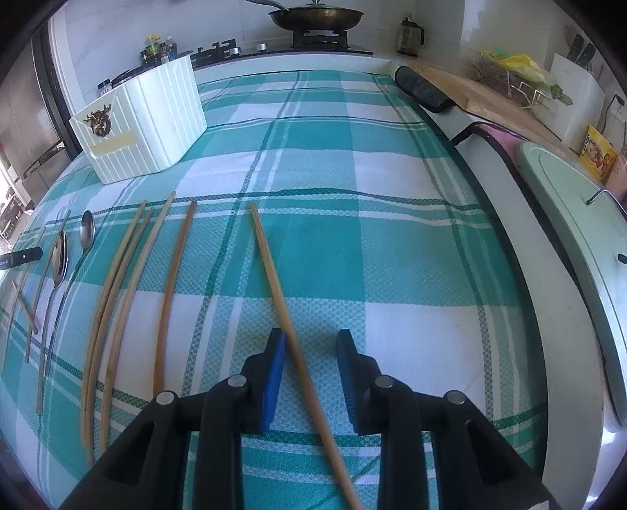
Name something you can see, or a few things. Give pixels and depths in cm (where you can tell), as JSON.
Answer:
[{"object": "pan", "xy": [315, 15]}, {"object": "wooden board", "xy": [489, 98]}, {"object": "pale green lid", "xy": [568, 243]}, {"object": "cream ribbed box", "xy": [149, 117], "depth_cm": 17.4}]

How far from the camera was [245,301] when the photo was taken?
5.65 inches

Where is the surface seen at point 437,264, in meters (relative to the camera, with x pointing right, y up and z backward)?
(0.089, 0.005, -0.150)

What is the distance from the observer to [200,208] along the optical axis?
0.625ft

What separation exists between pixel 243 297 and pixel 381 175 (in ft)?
0.53

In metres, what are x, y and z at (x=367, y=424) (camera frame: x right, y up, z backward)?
(0.018, -0.047, -0.062)

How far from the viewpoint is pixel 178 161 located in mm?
242

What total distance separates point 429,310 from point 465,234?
0.08m

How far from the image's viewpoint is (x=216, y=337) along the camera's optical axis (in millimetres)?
131

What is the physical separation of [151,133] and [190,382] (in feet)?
0.82

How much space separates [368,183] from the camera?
19.7cm

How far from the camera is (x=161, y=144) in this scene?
20.8cm

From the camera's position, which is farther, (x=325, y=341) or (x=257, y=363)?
(x=325, y=341)

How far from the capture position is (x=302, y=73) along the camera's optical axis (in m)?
0.45

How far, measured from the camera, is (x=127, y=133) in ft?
0.59

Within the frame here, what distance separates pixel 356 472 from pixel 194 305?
13.8 cm

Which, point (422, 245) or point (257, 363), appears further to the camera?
point (422, 245)

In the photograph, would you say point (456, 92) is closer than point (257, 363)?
No
